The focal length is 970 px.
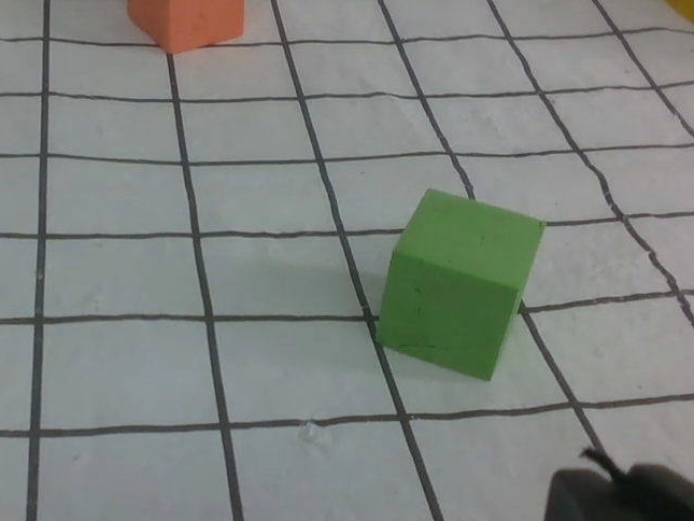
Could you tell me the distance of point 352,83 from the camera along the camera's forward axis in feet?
1.301

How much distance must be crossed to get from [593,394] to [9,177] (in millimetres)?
200

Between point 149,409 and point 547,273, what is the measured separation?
0.140m

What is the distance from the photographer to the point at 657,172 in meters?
0.378

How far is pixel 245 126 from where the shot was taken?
1.197 feet

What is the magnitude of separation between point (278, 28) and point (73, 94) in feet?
0.326

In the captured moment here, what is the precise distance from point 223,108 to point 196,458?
0.540 feet

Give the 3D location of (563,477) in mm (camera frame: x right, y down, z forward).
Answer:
(25, 25, 114)

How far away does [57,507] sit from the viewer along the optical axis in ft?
0.760

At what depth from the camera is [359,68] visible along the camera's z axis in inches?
15.97

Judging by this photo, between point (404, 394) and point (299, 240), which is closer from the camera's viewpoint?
point (404, 394)

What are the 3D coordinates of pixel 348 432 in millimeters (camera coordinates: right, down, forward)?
(0, 47, 263)

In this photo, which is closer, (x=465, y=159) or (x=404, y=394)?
(x=404, y=394)

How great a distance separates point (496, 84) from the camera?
16.12 inches

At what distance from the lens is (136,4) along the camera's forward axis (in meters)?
0.394

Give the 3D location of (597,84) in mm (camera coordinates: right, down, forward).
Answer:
(102, -72, 419)

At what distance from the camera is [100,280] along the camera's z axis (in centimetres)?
29.3

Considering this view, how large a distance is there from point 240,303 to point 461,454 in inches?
3.15

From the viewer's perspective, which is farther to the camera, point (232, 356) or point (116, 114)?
point (116, 114)

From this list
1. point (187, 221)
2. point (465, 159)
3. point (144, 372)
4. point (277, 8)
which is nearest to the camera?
point (144, 372)

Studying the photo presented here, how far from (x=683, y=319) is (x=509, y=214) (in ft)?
0.242

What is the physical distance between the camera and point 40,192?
32.0cm

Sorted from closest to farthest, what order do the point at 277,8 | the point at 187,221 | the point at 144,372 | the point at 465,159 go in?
1. the point at 144,372
2. the point at 187,221
3. the point at 465,159
4. the point at 277,8
